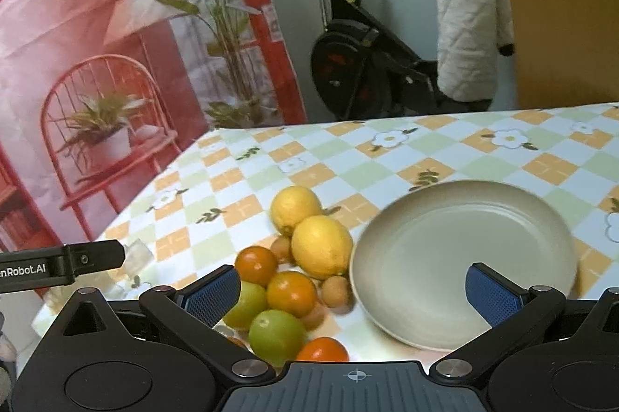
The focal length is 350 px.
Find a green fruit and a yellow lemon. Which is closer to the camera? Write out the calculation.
Green fruit: at (253, 302), depth: about 27.2 cm
Yellow lemon: at (321, 243), depth: about 30.1 cm
Depths: 27.2 < 30.1
Closer to the camera: green fruit
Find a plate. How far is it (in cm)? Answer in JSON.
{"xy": [414, 253], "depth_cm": 31.7}
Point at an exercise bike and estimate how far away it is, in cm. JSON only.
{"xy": [367, 73], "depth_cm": 132.5}
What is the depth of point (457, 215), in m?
0.340
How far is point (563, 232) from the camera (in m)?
0.259
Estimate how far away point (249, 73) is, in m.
1.130
